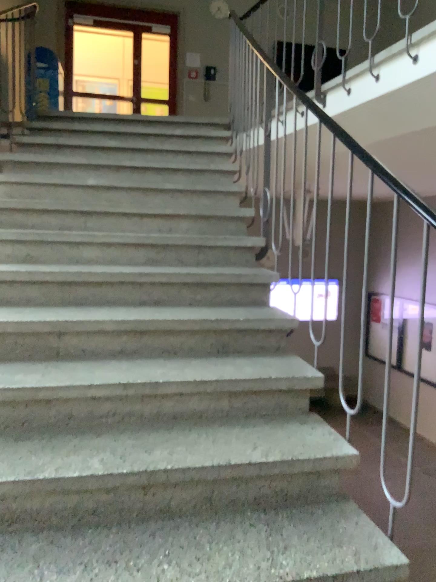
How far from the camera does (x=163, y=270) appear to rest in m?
2.39

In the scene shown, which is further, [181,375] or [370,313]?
[181,375]

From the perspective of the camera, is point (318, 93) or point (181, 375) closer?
point (181, 375)

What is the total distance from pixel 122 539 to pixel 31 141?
3.15 m

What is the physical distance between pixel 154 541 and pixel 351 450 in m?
0.66

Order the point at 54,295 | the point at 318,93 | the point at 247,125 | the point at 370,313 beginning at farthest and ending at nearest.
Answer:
the point at 318,93, the point at 247,125, the point at 54,295, the point at 370,313

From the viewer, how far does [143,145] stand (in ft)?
12.3

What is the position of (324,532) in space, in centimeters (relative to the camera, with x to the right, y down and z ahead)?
(30, 69, 136)

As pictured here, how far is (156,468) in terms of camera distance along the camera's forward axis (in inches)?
55.0

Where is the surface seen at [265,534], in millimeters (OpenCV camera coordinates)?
(134, 686, 1344)

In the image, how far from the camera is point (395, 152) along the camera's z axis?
11.7 ft

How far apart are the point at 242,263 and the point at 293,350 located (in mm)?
667

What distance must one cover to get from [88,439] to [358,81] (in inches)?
95.4

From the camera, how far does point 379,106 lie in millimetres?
2789

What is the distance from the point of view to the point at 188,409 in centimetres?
171

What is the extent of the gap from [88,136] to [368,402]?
10.2 ft

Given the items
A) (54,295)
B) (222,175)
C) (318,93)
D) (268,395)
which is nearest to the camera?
(268,395)

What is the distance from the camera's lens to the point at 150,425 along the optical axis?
1653mm

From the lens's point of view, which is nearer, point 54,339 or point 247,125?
point 54,339

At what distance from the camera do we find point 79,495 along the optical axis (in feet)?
4.47

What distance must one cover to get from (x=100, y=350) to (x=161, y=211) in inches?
48.2

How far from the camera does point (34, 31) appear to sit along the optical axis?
4.14 meters

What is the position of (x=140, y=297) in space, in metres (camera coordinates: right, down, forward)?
(-0.34, 0.06, 2.20)
